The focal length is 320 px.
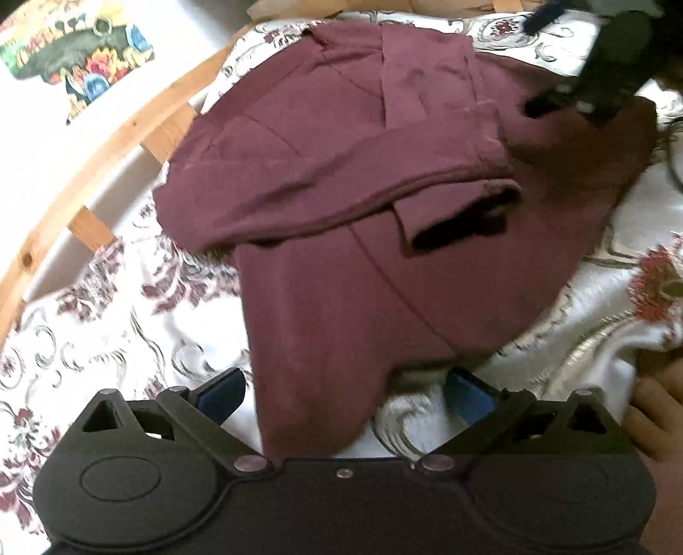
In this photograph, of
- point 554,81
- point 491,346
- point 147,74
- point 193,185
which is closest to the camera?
point 491,346

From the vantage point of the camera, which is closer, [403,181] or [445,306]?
[445,306]

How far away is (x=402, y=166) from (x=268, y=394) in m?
0.182

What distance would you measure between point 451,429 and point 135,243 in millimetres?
417

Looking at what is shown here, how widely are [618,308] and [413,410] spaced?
4.24 inches

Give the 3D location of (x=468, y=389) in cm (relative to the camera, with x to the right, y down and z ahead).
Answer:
(4.8, 3.7, 11.6)

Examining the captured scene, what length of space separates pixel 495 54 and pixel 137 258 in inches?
18.56

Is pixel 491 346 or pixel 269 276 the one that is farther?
pixel 269 276

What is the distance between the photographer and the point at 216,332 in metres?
0.239

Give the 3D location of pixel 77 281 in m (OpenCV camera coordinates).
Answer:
(-0.433, -0.024, 0.383)

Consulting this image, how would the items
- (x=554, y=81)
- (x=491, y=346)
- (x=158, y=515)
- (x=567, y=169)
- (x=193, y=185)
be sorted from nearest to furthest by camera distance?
(x=158, y=515) → (x=491, y=346) → (x=567, y=169) → (x=554, y=81) → (x=193, y=185)

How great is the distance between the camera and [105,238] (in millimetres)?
402

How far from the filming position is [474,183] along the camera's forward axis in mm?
179

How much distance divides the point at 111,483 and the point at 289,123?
0.379m

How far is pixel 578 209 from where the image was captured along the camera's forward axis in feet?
0.451

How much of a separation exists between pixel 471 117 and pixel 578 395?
22.6 centimetres

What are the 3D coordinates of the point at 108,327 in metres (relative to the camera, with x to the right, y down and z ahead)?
(-0.286, 0.038, 0.309)

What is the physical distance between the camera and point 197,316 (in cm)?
25.3

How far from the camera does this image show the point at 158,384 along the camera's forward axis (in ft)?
0.718

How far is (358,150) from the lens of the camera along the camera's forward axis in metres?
0.258

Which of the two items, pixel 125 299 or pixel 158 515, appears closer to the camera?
pixel 158 515

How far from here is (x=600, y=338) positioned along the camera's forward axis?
0.105 metres

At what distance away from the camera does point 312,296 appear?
212 mm
